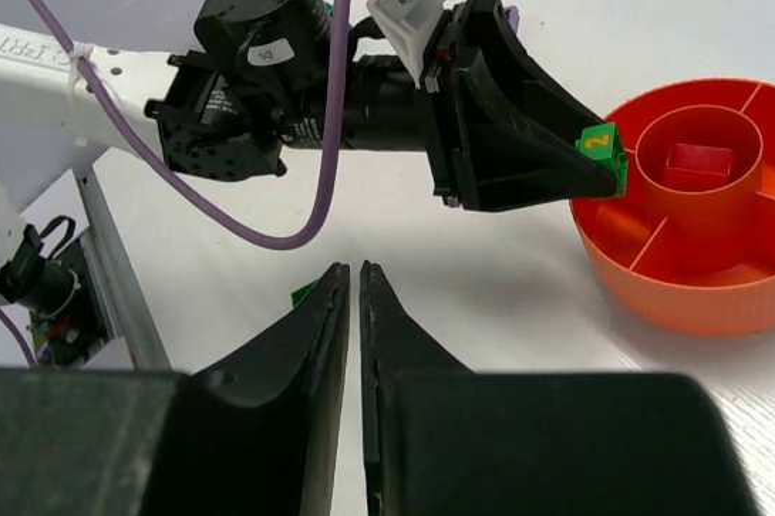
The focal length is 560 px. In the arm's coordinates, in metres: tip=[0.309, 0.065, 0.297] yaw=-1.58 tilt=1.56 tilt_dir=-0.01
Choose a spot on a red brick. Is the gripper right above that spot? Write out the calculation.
Red brick: pixel (700, 164)
Going straight down, the gripper lands at: (563, 492)
Gap right in the image ≈ 0.125 m
Gap up in the image ≈ 0.133 m
Image right, in the arm's axes = (cos(yaw), sin(yaw)) = (cos(-1.58), sin(-1.58)) = (-0.009, -1.000)
Image up, in the arm's axes = (-sin(yaw), cos(yaw)) = (1.000, -0.009)
Move = gap right × image right + gap up × image up = 0.125 × (-0.009, -1.000) + 0.133 × (1.000, -0.009) = (0.132, -0.126) m
Goal = tip + move = (0.309, 0.065) + (0.132, -0.126) = (0.441, -0.061) m
Distance to move = √(0.132² + (-0.126)²) = 0.182 m
Lined up (within 0.02 m)? 0.182 ≥ 0.02, so no
